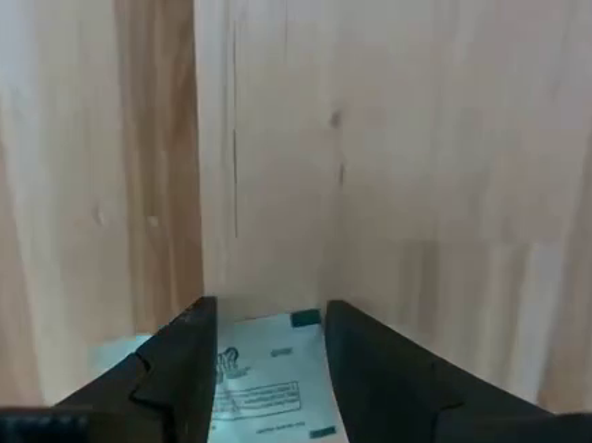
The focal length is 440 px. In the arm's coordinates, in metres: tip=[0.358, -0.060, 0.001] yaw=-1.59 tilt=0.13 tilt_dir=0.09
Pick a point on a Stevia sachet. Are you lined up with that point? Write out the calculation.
Stevia sachet: pixel (261, 397)
Spot straight below the gripper: (275, 312)
Offset right in the image ≈ -0.005 m
Offset up in the image ≈ -0.025 m
Image right, in the arm's axes = (cos(yaw), sin(yaw)) = (cos(-1.59), sin(-1.59)) = (-0.019, -1.000)
Image up, in the arm's axes = (-sin(yaw), cos(yaw)) = (1.000, -0.019)
Move = offset right × image right + offset up × image up = -0.005 × (-0.019, -1.000) + (-0.025) × (1.000, -0.019) = (-0.025, 0.005) m
New position = tip + move = (0.358, -0.060) + (-0.025, 0.005) = (0.333, -0.055) m
Length of the move = √((-0.025)² + 0.005²) = 0.025 m
Lined up (within 0.02 m)? 0.025 ≥ 0.02, so no
